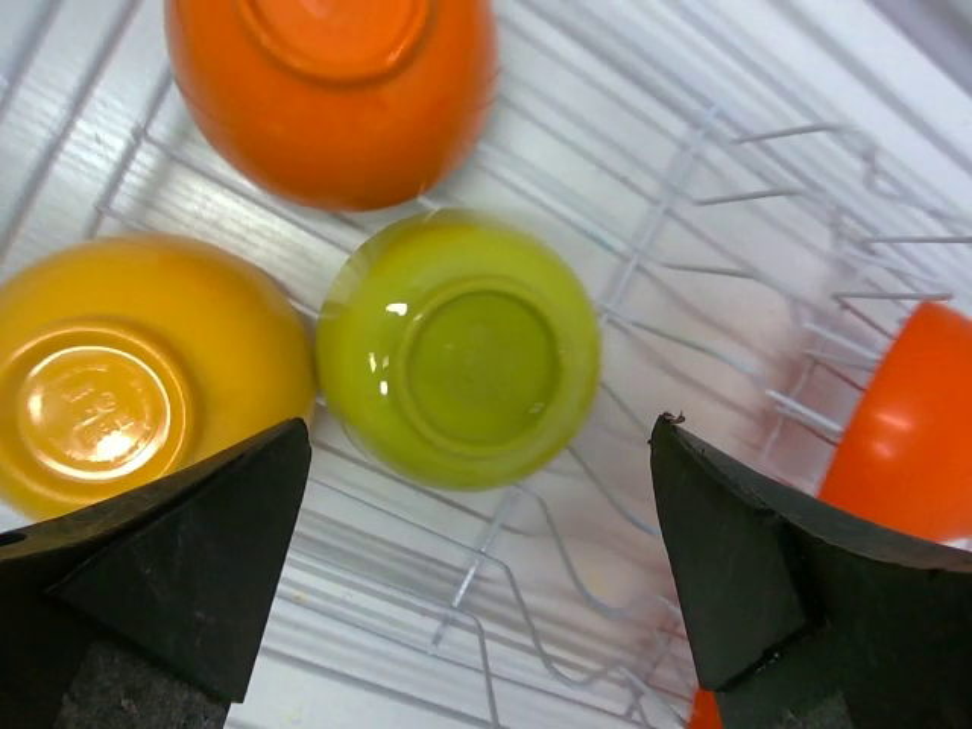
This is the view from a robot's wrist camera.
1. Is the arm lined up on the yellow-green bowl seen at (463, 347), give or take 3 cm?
yes
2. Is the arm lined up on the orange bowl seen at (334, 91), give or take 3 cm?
no
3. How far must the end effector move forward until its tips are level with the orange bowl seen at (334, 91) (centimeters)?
9.2 cm in the pointing direction.
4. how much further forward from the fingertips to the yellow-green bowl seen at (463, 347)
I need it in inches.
1.8 in more.
